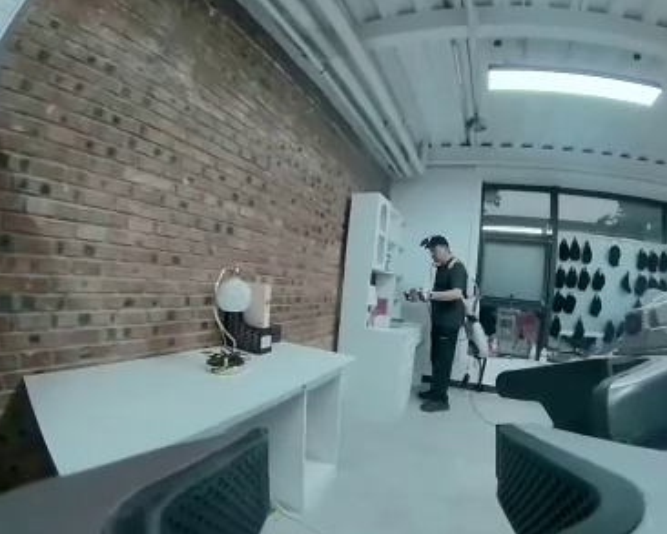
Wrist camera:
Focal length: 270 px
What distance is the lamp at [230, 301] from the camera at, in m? Close to 1.02 m.
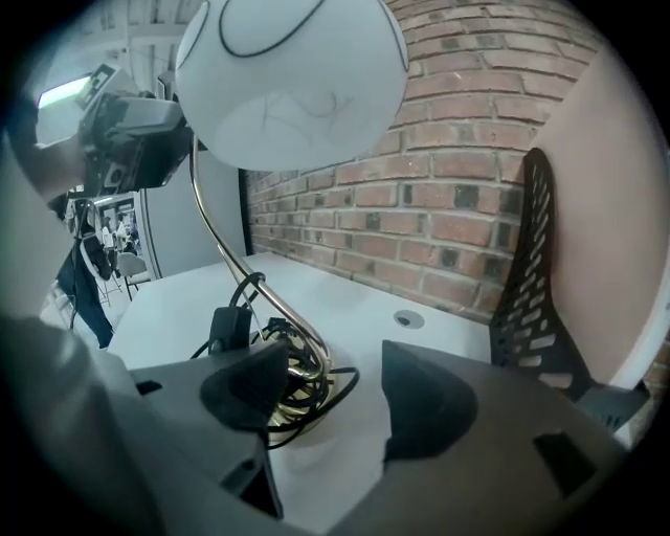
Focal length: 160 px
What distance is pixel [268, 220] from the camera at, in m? Close to 0.72 m.
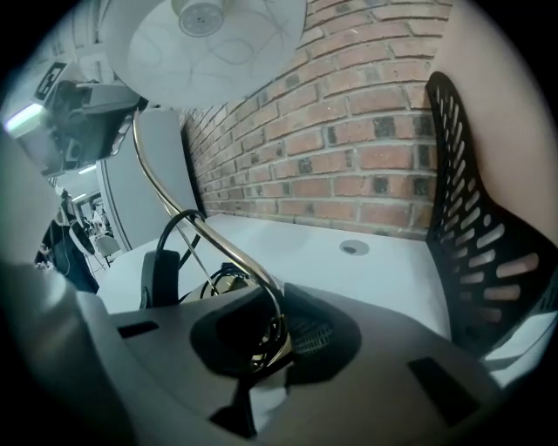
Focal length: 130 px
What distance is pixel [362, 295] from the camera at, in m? Close to 0.14 m.
